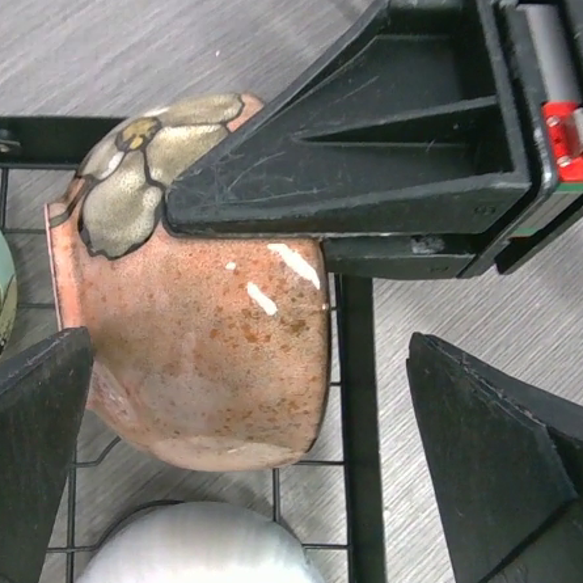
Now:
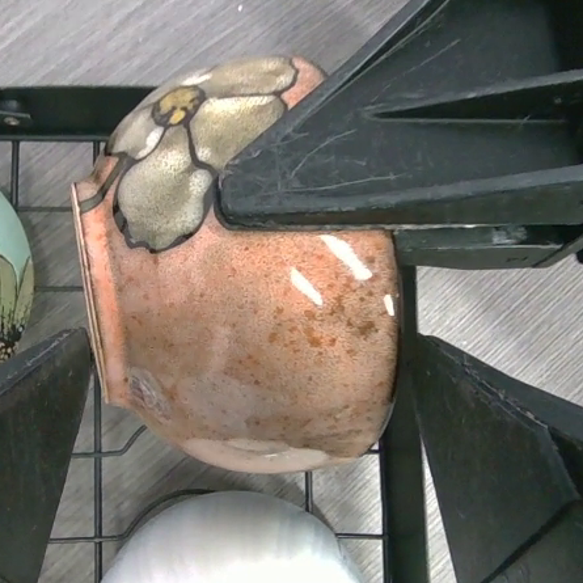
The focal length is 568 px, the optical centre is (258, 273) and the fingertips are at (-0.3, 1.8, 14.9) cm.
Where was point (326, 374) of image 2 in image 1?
[263, 367]
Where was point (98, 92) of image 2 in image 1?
[84, 123]
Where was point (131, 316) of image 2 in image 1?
[91, 317]
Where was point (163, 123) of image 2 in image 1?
[124, 149]
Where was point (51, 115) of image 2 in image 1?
[40, 145]
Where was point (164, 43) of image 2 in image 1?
[147, 84]
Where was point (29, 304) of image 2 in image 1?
[11, 320]
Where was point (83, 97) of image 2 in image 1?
[71, 129]
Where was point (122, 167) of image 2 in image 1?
[87, 187]
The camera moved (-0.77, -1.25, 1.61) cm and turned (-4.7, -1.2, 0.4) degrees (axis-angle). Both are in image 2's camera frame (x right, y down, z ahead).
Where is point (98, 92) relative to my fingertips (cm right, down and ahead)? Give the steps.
Same point in image 1: (84, 123)
Lens distortion: small
With the camera's turn undone = (84, 123) rotated by (4.7, 1.2, -0.4) degrees = (91, 74)
Shift in y = 74 − 92 = -18 px
Pixels from centre = 74 − 273 = -199 px
Depth = (focal length × move down − pixels from centre × move ahead) ÷ shift = (568 × (-1.25) − (-199) × 1.61) ÷ (-18) = (-710 − (-320.39)) ÷ (-18) = -389.61 ÷ (-18) = 21.6 cm
Right of the camera = (x − centre x) × depth ÷ focal length = (98 − 258) × 21.6 ÷ 568 = -6.1 cm
Down from the camera = (y − centre y) × depth ÷ focal length = (92 − 273) × 21.6 ÷ 568 = -6.9 cm
Offset = (right, down, depth) − fingertips = (-6.1, -6.9, 21.6) − (-0.3, 1.8, 14.9) = (-5.8, -8.7, 6.7) cm
Between the fingers? no
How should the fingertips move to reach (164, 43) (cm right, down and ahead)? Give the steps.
Same point in image 1: (147, 84)
Lens distortion: small
With the camera's turn undone = (147, 84) rotated by (4.7, 1.2, -0.4) degrees = (155, 32)
Shift in y = 32 − 43 = -11 px
Pixels from centre = 32 − 273 = -241 px
Depth = (focal length × move down − pixels from centre × move ahead) ÷ shift = (568 × (-1.25) − (-241) × 1.61) ÷ (-11) = (-710 − (-388.01)) ÷ (-11) = -321.99 ÷ (-11) = 29.3 cm
Right of the camera = (x − centre x) × depth ÷ focal length = (164 − 258) × 29.3 ÷ 568 = -4.8 cm
Down from the camera = (y − centre y) × depth ÷ focal length = (43 − 273) × 29.3 ÷ 568 = -11.9 cm
Offset = (right, down, depth) − fingertips = (-4.8, -11.9, 29.3) − (-0.3, 1.8, 14.9) = (-4.5, -13.7, 14.4) cm
Between the fingers? no
